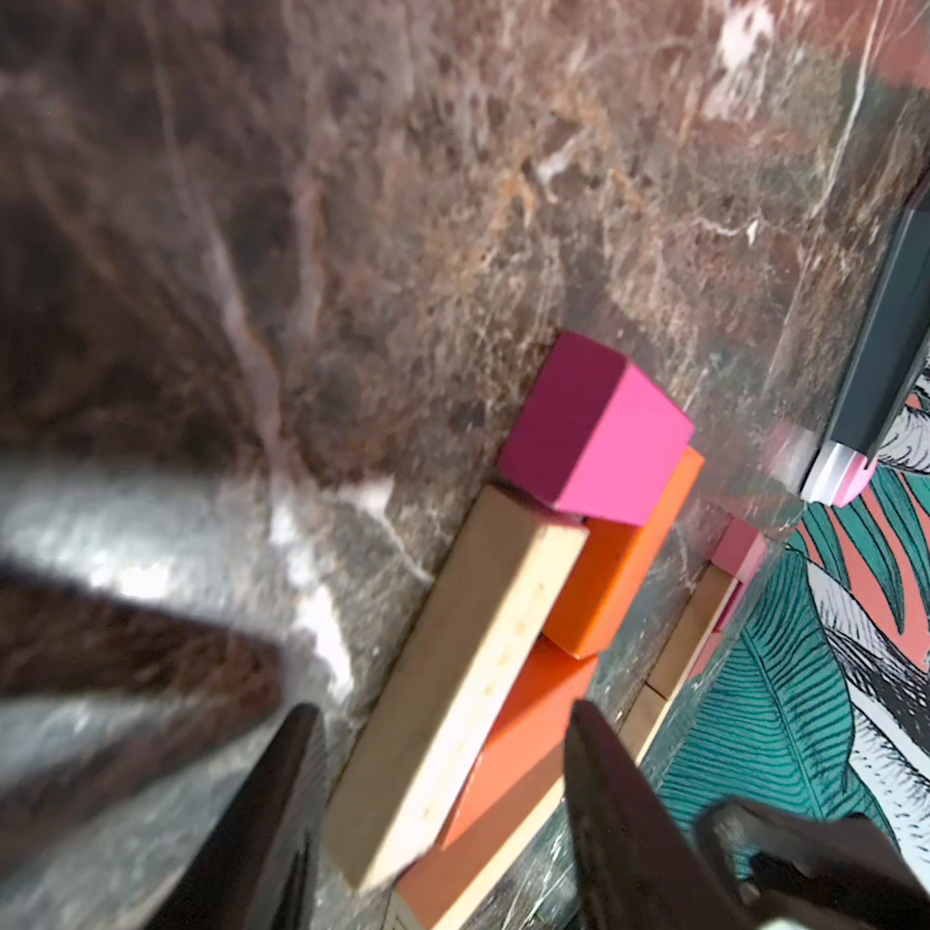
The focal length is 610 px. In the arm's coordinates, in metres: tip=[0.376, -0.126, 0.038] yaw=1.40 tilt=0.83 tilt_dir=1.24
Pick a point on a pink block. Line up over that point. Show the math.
Pink block: at (742, 547)
Going straight down, the gripper lands at: (353, 649)
Error right in the image ≈ 0.256 m
Error up in the image ≈ -0.165 m (measured in the arm's xy plane; from this camera angle, the point appears above the landing spot)
Image right, in the arm's axes = (cos(yaw), sin(yaw)) = (cos(1.40), sin(1.40)) = (0.170, 0.985)
Image up, in the arm's axes = (-sin(yaw), cos(yaw)) = (-0.985, 0.170)
Move = error right × image right + error up × image up = 0.256 × (0.170, 0.985) + (-0.165) × (-0.985, 0.170) = (0.206, 0.224) m
Target = tip + move = (0.376, -0.126) + (0.206, 0.224) = (0.582, 0.098) m
Distance to move = √(0.206² + 0.224²) = 0.304 m
Lined up before the move (within 0.02 m)? 0.304 ≥ 0.02, so no
